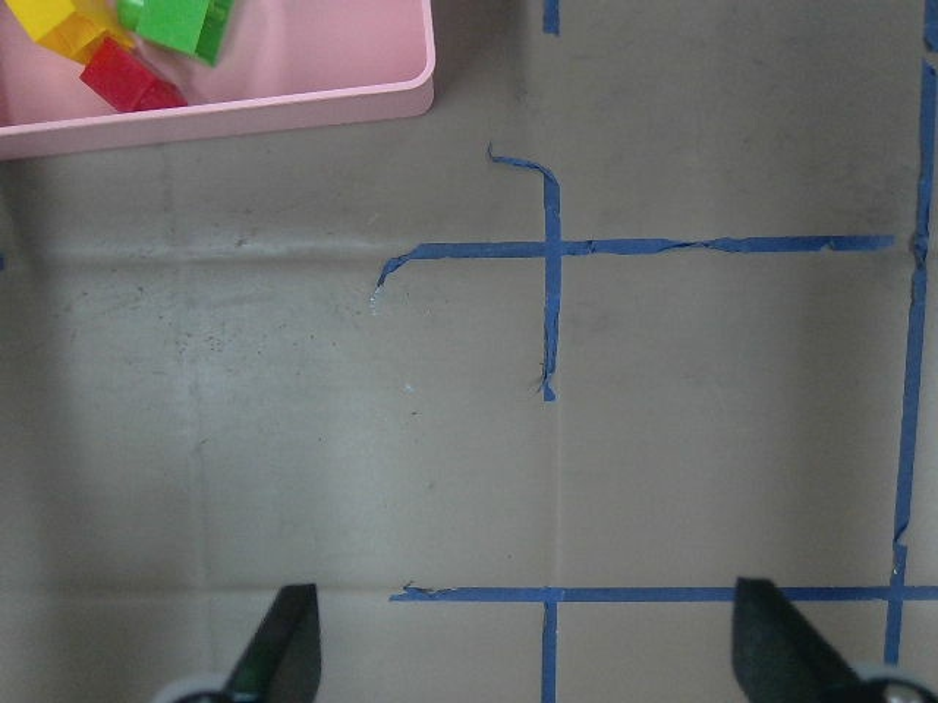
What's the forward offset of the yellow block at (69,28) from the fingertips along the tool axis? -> Still 253 mm.
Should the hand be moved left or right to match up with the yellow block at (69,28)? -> It's left for the yellow block at (69,28).
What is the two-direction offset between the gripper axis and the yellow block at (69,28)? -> Go 244 mm to the left and 217 mm up.
